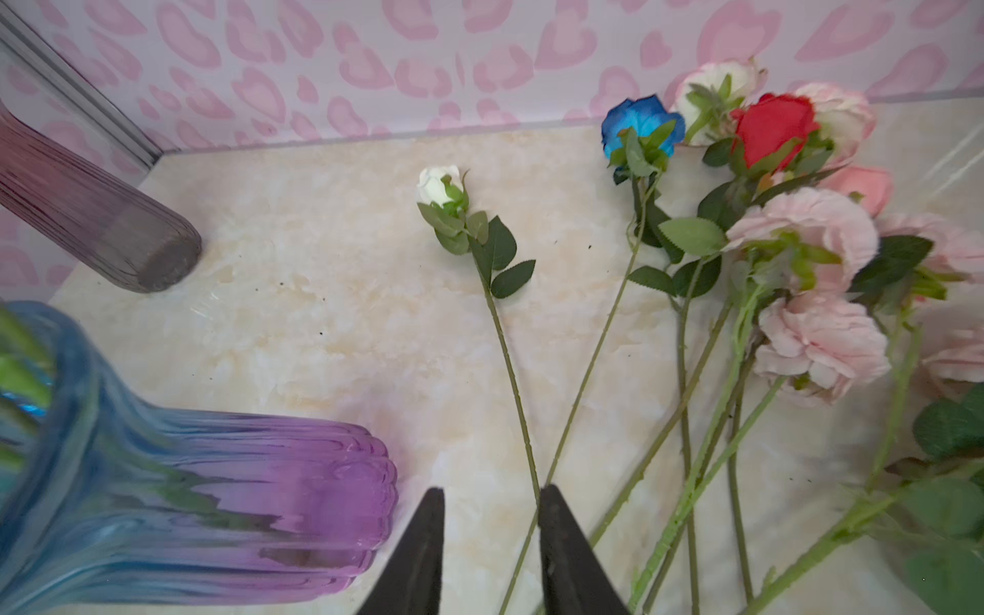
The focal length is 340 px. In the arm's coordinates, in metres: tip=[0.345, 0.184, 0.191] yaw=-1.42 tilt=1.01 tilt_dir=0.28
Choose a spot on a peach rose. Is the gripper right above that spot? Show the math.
Peach rose: at (828, 344)
Spot straight below the gripper: (535, 517)
Error right in the picture: about 0.196 m
Error up in the picture: about 0.087 m
Picture right, in the arm's axes = (cos(yaw), sin(yaw)) = (cos(-1.42), sin(-1.42)) = (0.150, -0.989)
Picture up, in the arm's axes = (-sin(yaw), cos(yaw)) = (0.989, 0.150)
Move = error right * picture right + error up * picture up = 0.196 * (0.150, -0.989) + 0.087 * (0.989, 0.150) = (0.115, -0.181) m
Goal = tip + move = (0.345, 0.184) + (0.115, -0.181) = (0.460, 0.003) m
Length of the move = sqrt(0.115^2 + (-0.181)^2) = 0.214 m
Lined up (within 0.02 m)? 0.214 >= 0.02, so no
